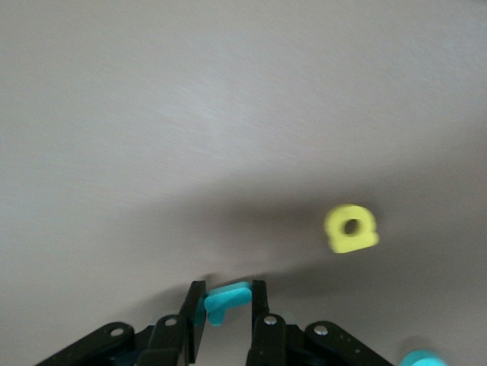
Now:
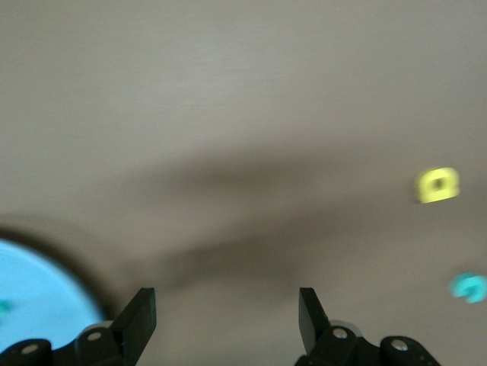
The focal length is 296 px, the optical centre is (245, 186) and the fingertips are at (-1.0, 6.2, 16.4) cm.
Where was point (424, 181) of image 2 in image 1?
[334, 221]
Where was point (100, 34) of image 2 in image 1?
out of view
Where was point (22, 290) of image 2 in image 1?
out of view
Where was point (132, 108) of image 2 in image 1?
out of view
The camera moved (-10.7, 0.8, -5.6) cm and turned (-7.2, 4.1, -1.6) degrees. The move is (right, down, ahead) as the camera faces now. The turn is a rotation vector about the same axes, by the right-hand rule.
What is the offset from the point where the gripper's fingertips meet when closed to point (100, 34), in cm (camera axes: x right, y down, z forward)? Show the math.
In image 1: out of view, so can't triangulate
Depth by eye ≈ 19.2 cm
Right of the camera ≈ -9.6 cm
Down from the camera ≈ -9.9 cm
From the fingertips = (right, down, depth) - fingertips = (-9.6, -9.9, 19.2) - (-1.0, 6.2, 16.4) = (-8.6, -16.1, 2.8) cm
Between the fingers? no
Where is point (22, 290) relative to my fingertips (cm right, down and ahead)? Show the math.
In image 1: out of view, so can't triangulate
Depth by eye ≈ 21.7 cm
Right of the camera ≈ -16.6 cm
Down from the camera ≈ 7.7 cm
From the fingertips = (right, down, depth) - fingertips = (-16.6, 7.7, 21.7) - (-1.0, 6.2, 16.4) = (-15.6, 1.5, 5.3) cm
Between the fingers? no
